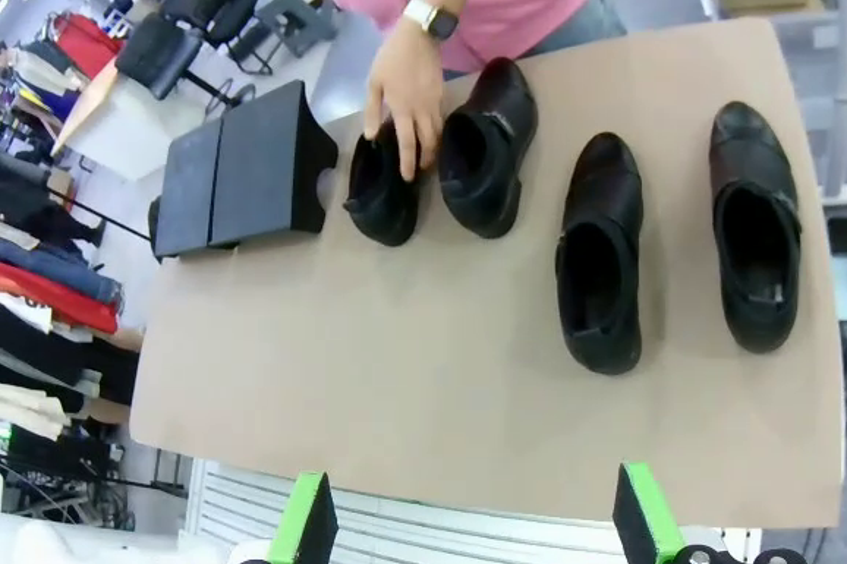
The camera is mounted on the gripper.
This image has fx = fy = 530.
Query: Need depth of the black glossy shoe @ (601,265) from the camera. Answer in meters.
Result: Roughly 0.509 m.
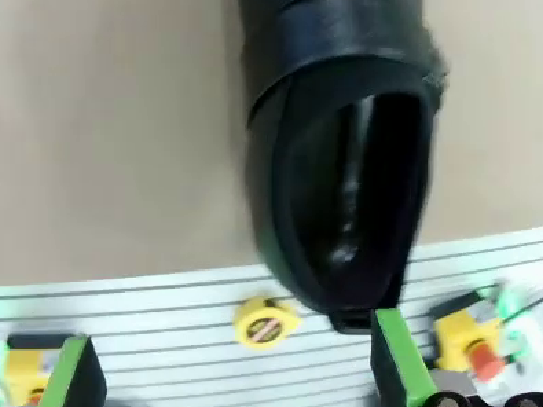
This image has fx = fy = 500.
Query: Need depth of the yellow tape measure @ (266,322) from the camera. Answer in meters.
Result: Roughly 0.498 m.
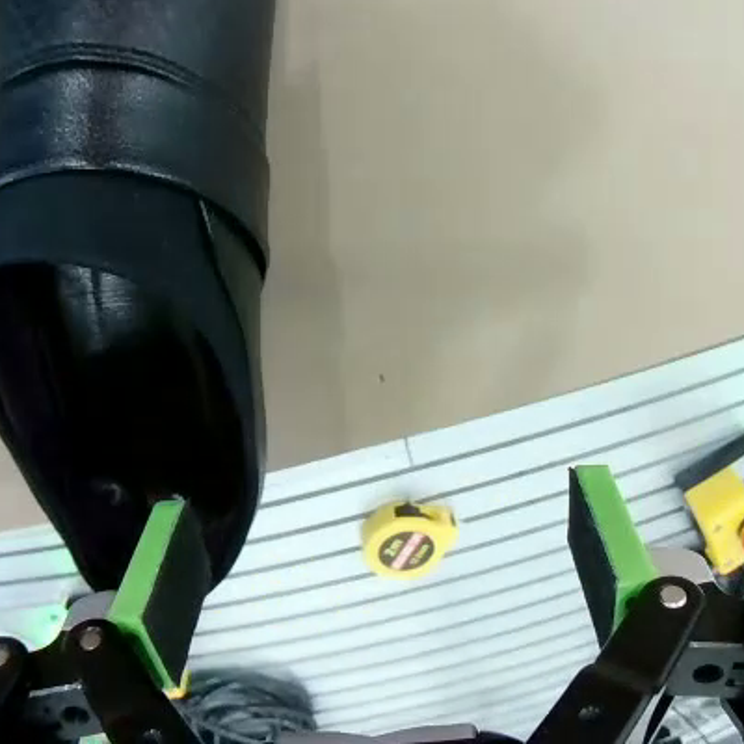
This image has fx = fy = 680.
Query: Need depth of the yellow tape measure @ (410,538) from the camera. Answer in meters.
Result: Roughly 0.444 m.
